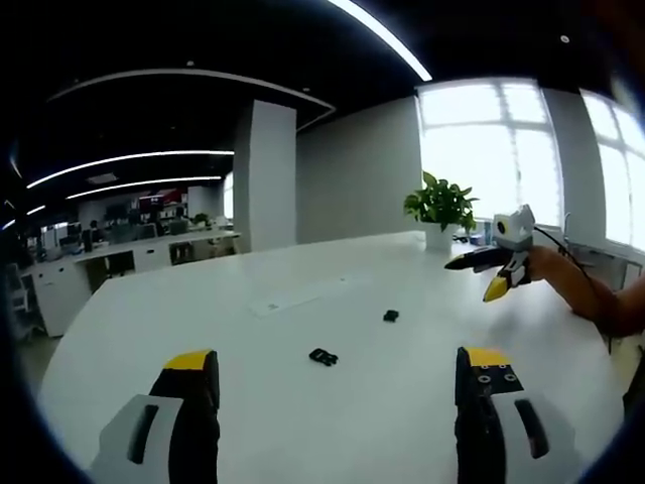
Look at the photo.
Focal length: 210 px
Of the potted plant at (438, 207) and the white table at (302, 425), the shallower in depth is the white table.
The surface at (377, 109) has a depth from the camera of 2.5m.
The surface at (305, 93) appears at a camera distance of 2.4m.
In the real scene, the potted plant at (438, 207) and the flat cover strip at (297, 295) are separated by 0.7m, point to point.
